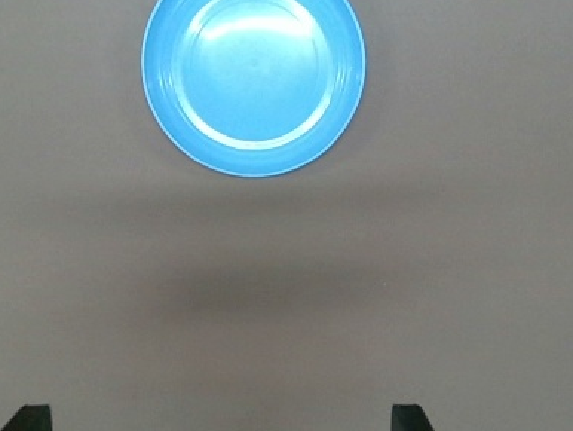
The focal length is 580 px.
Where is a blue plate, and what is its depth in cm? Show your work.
Pixel: (253, 43)
Edge pixels: (143, 62), (364, 62)
Span in pixels = 364 − 143 = 221 px
True span ≈ 19.5 cm
Distance from the camera = focal length × true span ÷ span in pixels = 580 × 19.5 ÷ 221 = 51.2 cm
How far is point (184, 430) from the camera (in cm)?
61.1
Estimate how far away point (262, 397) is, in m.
0.602
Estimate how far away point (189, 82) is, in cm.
52.6
